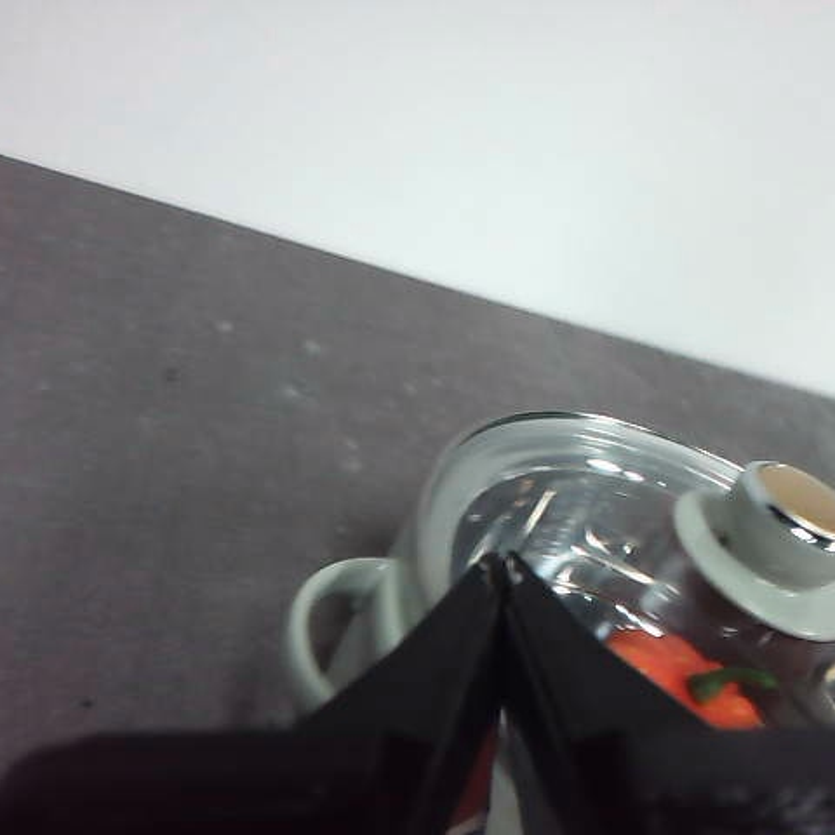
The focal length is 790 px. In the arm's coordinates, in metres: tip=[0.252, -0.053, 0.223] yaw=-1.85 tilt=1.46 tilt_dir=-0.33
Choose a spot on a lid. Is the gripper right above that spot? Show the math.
Lid: at (627, 524)
Spot straight below the gripper: below the picture
Gap right in the picture ≈ 0.108 m
Gap up in the picture ≈ 0.208 m
Picture right, in the arm's axes = (cos(yaw), sin(yaw)) = (cos(-1.85), sin(-1.85)) = (-0.276, -0.961)
Picture up, in the arm's axes = (-sin(yaw), cos(yaw)) = (0.961, -0.276)
Move = gap right * picture right + gap up * picture up = 0.108 * (-0.276, -0.961) + 0.208 * (0.961, -0.276) = (0.170, -0.161) m
New position = tip + move = (0.252, -0.053) + (0.170, -0.161) = (0.422, -0.214) m
Length of the move = sqrt(0.170^2 + (-0.161)^2) = 0.234 m
Lined up (within 0.02 m)? 0.234 >= 0.02, so no
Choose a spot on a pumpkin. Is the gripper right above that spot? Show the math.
Pumpkin: at (682, 668)
Spot straight below the gripper: below the picture
Gap right in the picture ≈ 0.126 m
Gap up in the picture ≈ 0.131 m
Picture right, in the arm's axes = (cos(yaw), sin(yaw)) = (cos(-1.85), sin(-1.85)) = (-0.276, -0.961)
Picture up, in the arm's axes = (-sin(yaw), cos(yaw)) = (0.961, -0.276)
Move = gap right * picture right + gap up * picture up = 0.126 * (-0.276, -0.961) + 0.131 * (0.961, -0.276) = (0.091, -0.157) m
New position = tip + move = (0.252, -0.053) + (0.091, -0.157) = (0.343, -0.210) m
Length of the move = sqrt(0.091^2 + (-0.157)^2) = 0.181 m
Lined up (within 0.02 m)? 0.181 >= 0.02, so no
